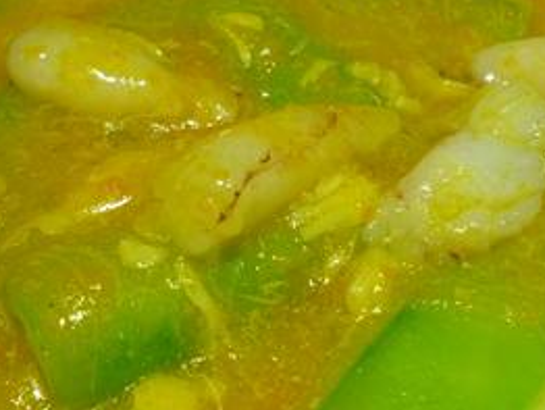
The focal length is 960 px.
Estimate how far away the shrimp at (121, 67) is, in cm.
21.4
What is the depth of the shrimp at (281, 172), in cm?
19.2
